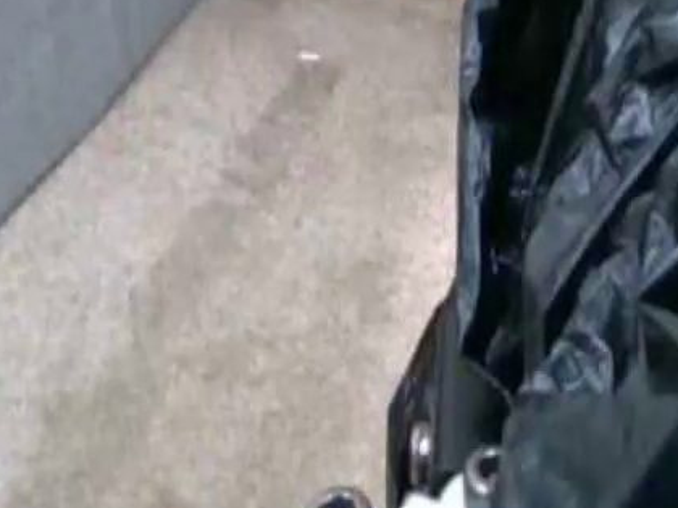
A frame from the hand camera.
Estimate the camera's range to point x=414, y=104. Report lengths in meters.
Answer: Somewhere near 0.786 meters.
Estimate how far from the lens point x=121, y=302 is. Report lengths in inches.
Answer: About 23.9 inches from the camera.
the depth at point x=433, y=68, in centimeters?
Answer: That's 83.1 centimeters.
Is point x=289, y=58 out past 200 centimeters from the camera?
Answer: no
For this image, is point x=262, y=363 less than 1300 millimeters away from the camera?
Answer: yes
